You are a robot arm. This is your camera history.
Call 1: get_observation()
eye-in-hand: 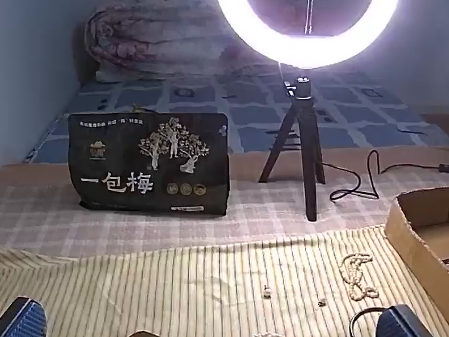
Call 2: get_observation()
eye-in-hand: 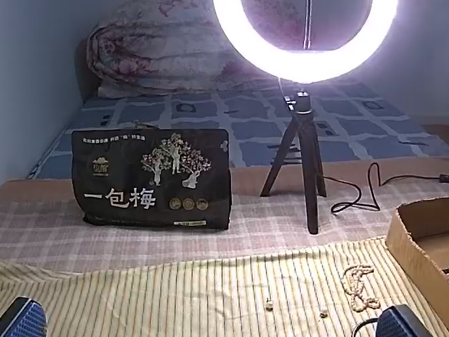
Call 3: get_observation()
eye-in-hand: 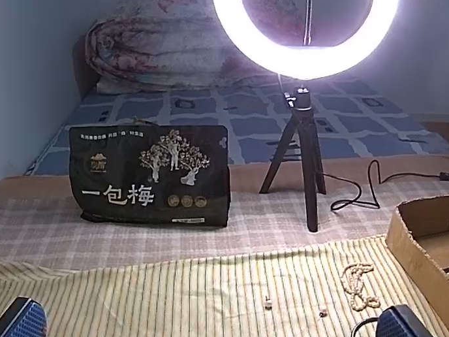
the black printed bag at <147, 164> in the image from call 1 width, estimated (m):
0.147
